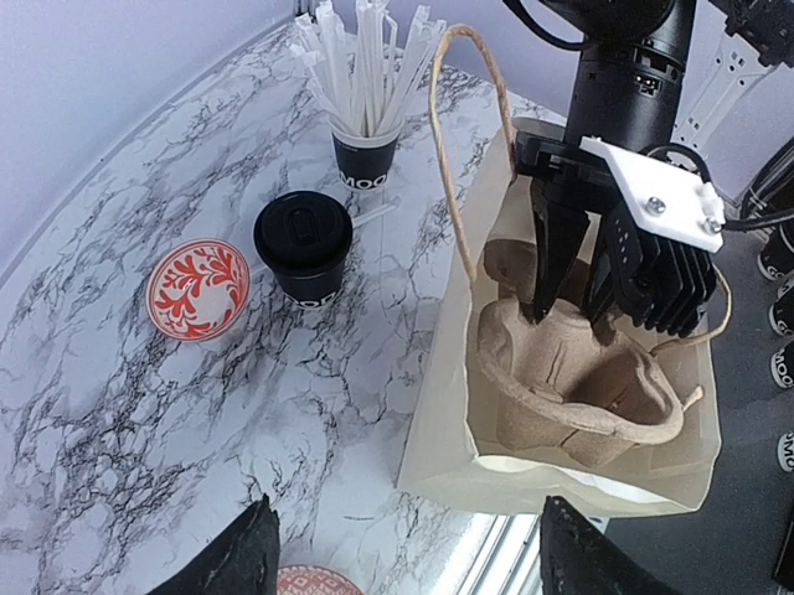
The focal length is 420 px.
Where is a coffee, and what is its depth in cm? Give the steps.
Pixel: (304, 249)
Edges: (271, 270), (349, 216)
Span in the image = sqrt((349 - 271)^2 + (270 - 216)^2) = 95 px
True span ≈ 8.4 cm
Distance from the camera = focal length * true span / span in the image = 420 * 8.4 / 95 = 37.1 cm
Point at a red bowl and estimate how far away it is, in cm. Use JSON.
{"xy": [199, 288], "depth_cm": 42.8}
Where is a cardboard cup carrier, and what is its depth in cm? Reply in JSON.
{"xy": [565, 372], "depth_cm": 23.1}
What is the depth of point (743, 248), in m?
0.593
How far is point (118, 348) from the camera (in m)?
0.403
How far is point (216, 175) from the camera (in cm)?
51.7
